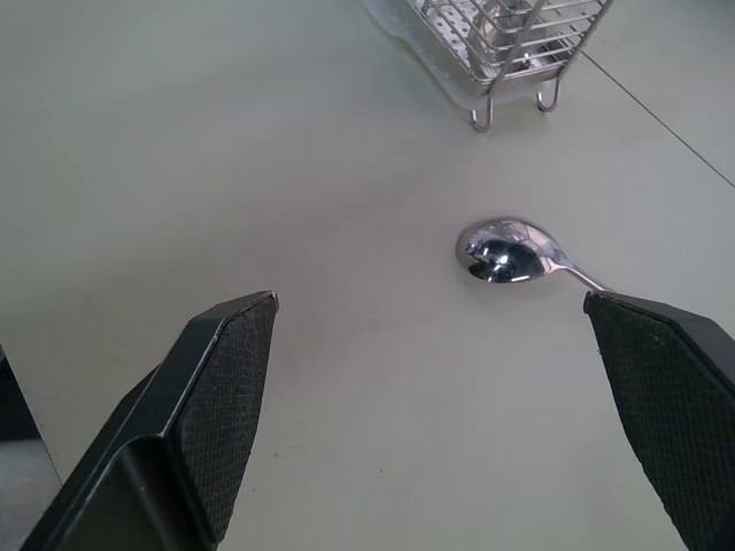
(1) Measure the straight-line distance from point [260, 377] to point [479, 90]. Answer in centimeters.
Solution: Best guess: 24.7 cm.
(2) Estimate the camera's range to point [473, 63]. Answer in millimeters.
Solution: About 276 mm from the camera.
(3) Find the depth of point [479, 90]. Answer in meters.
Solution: Depth: 0.277 m.
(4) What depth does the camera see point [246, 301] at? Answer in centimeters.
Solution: Close to 9.2 cm.
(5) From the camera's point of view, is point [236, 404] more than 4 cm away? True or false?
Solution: True
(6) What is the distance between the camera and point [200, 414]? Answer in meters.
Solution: Close to 0.064 m.
